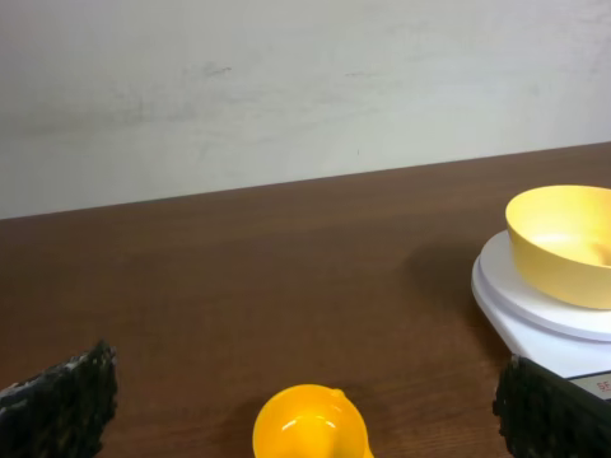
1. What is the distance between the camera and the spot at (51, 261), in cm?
Looks like 49.2 centimetres.
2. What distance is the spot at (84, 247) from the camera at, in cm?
The camera is 51.2 centimetres from the spot at (84, 247).
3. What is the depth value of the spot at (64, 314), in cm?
About 40.0 centimetres.
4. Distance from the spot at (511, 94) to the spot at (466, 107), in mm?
Around 68 millimetres.
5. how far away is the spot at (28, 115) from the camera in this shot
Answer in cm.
About 54.8 centimetres from the camera.
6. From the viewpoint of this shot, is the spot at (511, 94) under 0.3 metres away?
No
